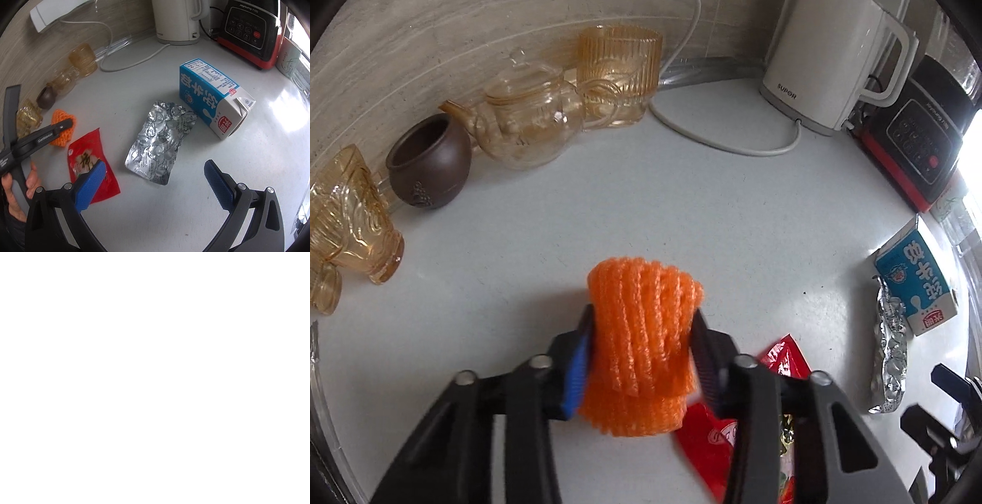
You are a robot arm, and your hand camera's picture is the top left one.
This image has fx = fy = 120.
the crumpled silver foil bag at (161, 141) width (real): 55mm.
